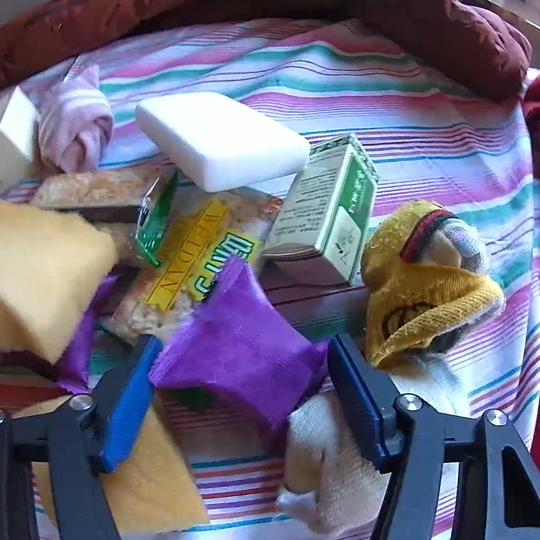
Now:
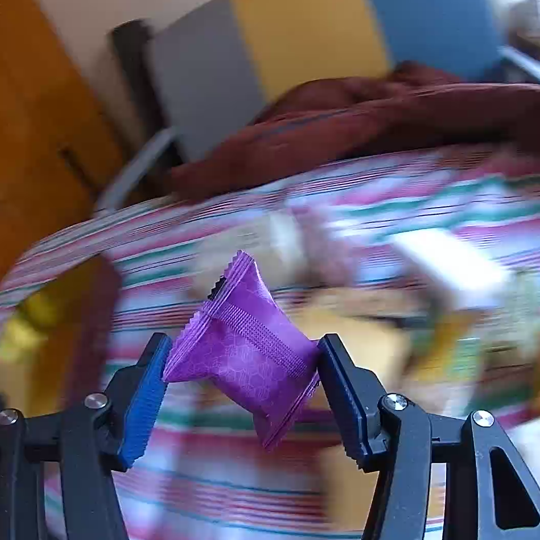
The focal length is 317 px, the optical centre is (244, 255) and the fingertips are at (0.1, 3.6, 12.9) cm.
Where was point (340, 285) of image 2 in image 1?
[77, 171]
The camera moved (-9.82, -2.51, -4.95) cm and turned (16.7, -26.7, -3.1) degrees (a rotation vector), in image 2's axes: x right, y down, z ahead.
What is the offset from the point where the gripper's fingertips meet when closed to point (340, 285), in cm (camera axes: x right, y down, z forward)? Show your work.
In image 1: (77, 171)
Lens distortion: too large to triangulate
Estimated depth ≈ 25.7 cm
Right of the camera ≈ 8.1 cm
Down from the camera ≈ 2.5 cm
Offset = (right, down, depth) − fingertips = (8.1, 2.5, 25.7) − (0.1, 3.6, 12.9) = (8.0, -1.1, 12.8) cm
Is that point where the fingertips would close? no
